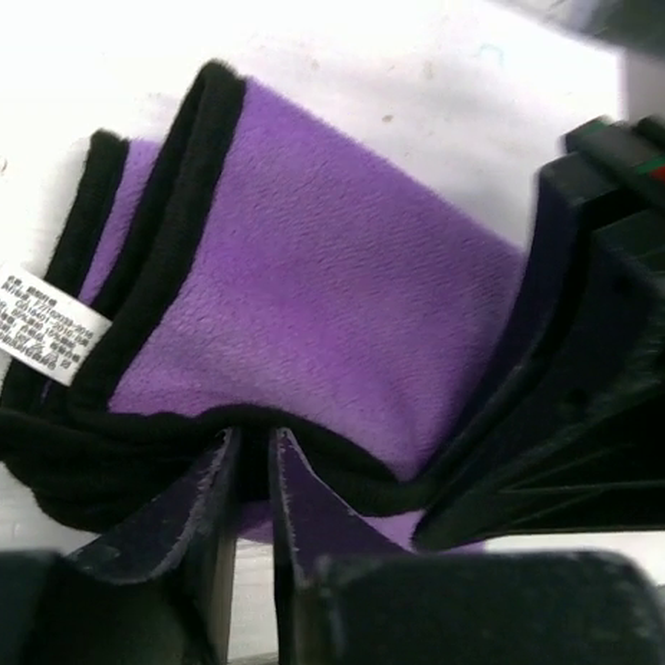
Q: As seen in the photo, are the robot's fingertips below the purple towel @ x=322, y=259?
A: yes
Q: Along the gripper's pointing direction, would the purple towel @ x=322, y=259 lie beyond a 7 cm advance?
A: no
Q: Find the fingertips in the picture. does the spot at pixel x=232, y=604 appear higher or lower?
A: lower
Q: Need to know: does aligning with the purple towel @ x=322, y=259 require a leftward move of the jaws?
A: no
